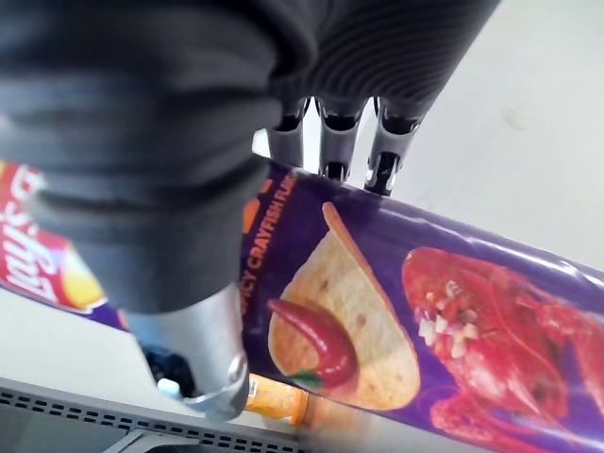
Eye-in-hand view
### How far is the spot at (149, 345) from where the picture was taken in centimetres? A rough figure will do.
~6 cm

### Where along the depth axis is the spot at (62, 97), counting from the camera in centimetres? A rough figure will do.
~4 cm

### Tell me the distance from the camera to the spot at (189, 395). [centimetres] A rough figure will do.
~7 cm

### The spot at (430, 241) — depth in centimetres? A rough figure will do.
~9 cm

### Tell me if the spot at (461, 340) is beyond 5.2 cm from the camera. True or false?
true

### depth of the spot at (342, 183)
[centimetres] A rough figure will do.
~10 cm

